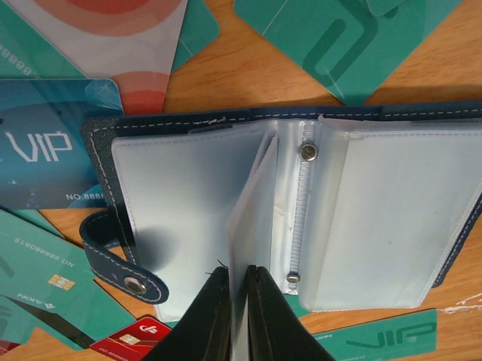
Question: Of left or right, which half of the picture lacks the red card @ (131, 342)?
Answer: right

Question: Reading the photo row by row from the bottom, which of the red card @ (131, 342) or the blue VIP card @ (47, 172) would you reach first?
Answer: the red card

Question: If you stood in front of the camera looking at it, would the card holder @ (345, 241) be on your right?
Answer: no

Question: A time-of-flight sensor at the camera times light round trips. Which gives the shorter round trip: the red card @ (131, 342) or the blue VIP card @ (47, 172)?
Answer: the blue VIP card

